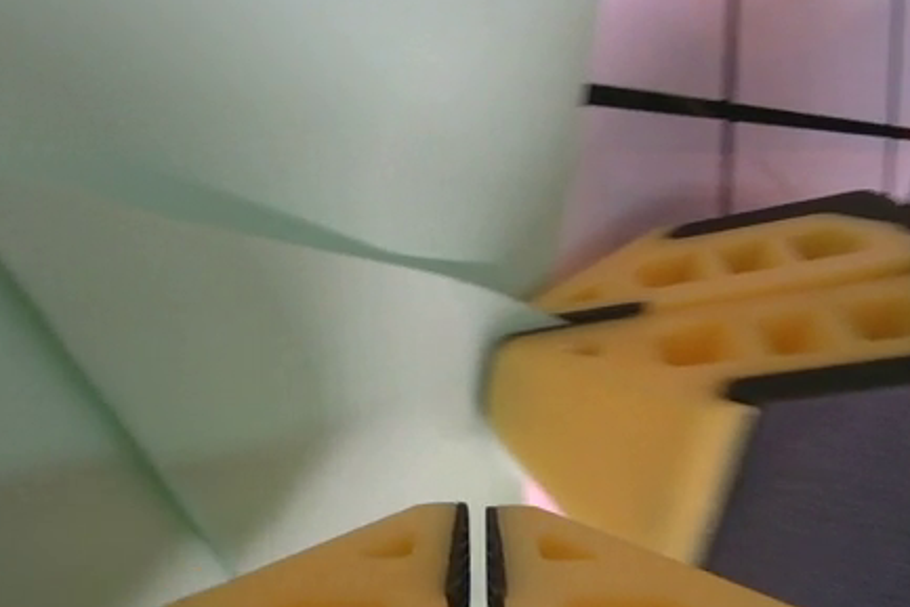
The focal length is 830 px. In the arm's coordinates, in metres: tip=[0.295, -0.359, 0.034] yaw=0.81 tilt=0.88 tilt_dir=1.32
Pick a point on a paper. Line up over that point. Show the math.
Paper: at (263, 7)
Where the gripper would land: (338, 484)
Offset right in the picture: about -0.011 m
Offset up in the picture: about 0.062 m
Picture right, in the arm's axes = (cos(yaw), sin(yaw)) = (cos(0.81), sin(0.81)) = (0.689, 0.724)
Picture up, in the arm's axes = (-sin(yaw), cos(yaw)) = (-0.724, 0.689)
Move = offset right * picture right + offset up * picture up = -0.011 * (0.689, 0.724) + 0.062 * (-0.724, 0.689) = (-0.052, 0.035) m
Goal = tip + move = (0.295, -0.359) + (-0.052, 0.035) = (0.243, -0.324) m
Length of the move = sqrt((-0.052)^2 + 0.035^2) = 0.063 m
Already lined up (within 0.02 m)? 0.063 >= 0.02, so no
